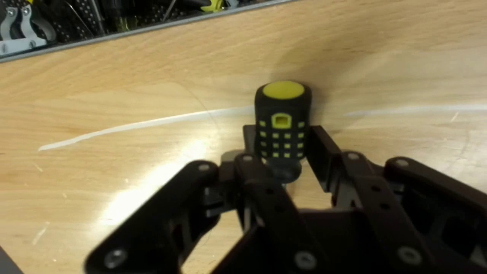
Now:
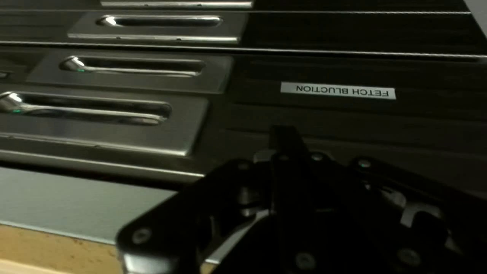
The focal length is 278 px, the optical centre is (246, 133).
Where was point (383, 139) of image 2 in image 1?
out of view
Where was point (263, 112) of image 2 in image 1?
out of view
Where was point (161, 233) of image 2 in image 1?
on the gripper
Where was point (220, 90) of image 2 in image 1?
out of view
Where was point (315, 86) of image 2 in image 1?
out of view
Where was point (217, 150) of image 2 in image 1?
out of view
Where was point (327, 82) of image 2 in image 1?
out of view
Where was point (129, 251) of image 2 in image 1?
on the gripper
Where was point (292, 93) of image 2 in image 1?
out of view
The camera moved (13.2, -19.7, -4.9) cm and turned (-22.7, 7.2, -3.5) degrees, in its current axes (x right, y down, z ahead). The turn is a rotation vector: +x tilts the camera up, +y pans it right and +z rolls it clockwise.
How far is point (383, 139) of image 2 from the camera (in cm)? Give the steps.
Same point in image 1: out of view, so can't triangulate
Depth by eye: about 21.2 cm
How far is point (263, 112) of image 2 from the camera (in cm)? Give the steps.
Same point in image 1: out of view, so can't triangulate
Depth by eye: about 24.1 cm
